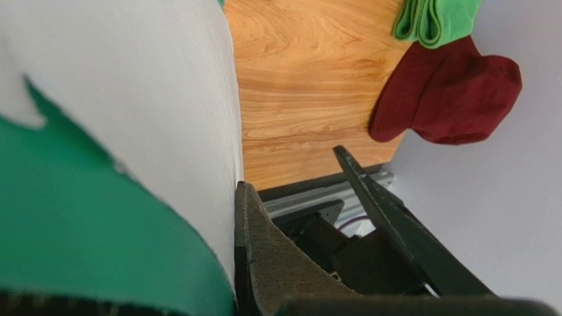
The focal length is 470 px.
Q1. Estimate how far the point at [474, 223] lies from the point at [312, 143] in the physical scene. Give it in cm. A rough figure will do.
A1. 42

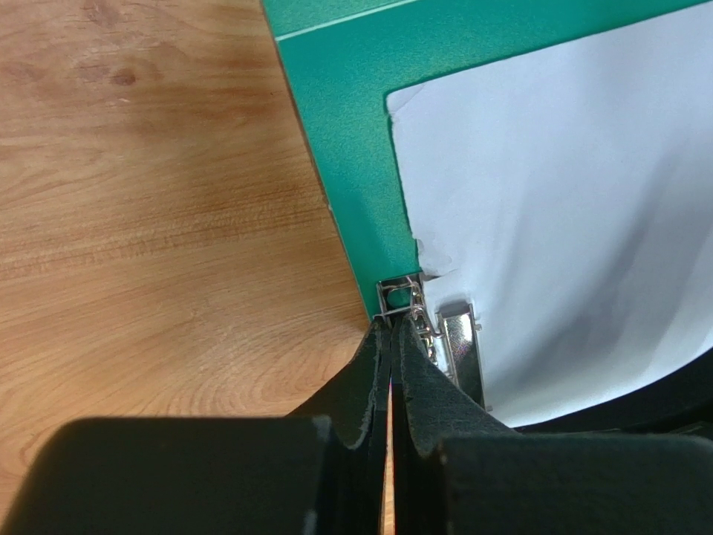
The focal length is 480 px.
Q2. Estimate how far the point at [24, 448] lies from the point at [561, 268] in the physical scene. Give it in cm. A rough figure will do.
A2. 17

